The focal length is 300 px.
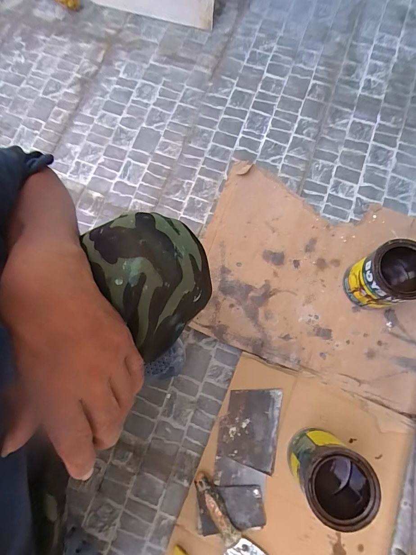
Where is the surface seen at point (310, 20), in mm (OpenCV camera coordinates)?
(312, -778, 922)

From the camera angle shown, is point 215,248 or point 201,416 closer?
point 201,416

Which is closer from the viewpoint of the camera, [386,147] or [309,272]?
[309,272]

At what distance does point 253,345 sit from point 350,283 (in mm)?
230

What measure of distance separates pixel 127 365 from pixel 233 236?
1.617 feet

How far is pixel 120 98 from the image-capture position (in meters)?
0.80

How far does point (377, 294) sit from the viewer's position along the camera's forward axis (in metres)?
0.54

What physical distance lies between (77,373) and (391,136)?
0.90m

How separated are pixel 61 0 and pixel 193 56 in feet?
1.39

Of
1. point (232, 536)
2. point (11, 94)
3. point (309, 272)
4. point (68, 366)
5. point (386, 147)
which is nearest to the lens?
point (68, 366)

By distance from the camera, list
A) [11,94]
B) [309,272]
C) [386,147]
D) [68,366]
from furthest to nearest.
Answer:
[11,94], [386,147], [309,272], [68,366]

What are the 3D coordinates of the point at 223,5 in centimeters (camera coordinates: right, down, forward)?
(4.3, -74.4, 83.2)

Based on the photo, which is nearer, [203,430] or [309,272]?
[203,430]

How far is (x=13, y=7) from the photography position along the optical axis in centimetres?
92.2

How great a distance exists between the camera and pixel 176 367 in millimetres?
573

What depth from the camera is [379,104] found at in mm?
794

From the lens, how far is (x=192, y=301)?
26.3 cm

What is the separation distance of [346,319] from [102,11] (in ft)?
3.48

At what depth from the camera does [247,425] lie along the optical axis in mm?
581

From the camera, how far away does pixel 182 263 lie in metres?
0.25

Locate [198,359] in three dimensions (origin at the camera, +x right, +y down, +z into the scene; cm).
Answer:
(-2.0, 17.1, 63.1)

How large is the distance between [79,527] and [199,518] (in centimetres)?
22.6

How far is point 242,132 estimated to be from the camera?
765mm
